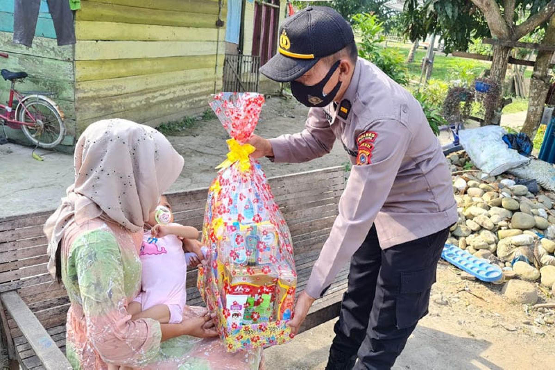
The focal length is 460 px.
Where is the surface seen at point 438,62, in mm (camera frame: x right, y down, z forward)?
(9168, -6958, 26406)

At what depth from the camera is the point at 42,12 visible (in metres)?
5.70

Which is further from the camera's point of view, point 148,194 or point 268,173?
point 268,173

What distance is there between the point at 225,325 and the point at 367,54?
504 cm

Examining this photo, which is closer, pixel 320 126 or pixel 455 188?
pixel 320 126

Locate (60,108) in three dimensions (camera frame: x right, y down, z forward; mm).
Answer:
(-2835, -1002, 6074)

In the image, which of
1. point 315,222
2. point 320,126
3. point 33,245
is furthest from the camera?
point 315,222

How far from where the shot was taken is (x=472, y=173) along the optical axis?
18.6ft

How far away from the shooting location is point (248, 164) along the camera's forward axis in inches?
80.7

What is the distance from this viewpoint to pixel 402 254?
6.62 ft

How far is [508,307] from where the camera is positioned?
12.5ft

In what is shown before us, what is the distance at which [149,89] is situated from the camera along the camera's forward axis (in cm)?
761

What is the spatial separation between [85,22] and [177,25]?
2338 mm

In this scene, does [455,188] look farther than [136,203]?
Yes

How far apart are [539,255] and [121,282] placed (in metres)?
4.07

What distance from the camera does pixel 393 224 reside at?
6.64 ft

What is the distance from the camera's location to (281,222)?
2.09m

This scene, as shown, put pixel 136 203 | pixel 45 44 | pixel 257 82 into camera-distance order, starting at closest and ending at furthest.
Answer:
1. pixel 136 203
2. pixel 45 44
3. pixel 257 82

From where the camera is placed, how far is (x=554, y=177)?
544 centimetres

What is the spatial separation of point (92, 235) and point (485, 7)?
6427mm

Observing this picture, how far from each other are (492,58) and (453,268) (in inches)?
156

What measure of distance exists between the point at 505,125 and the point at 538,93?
5.23 m

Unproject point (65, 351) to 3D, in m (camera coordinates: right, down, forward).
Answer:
(-0.87, 0.68, 1.91)
